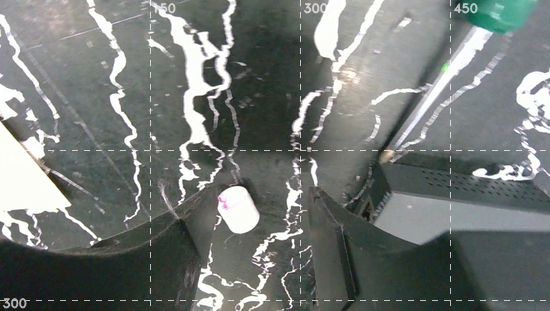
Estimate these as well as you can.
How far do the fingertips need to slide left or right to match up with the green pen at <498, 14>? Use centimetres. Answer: 8.4 cm right
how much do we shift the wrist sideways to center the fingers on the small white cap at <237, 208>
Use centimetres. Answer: 1.5 cm left
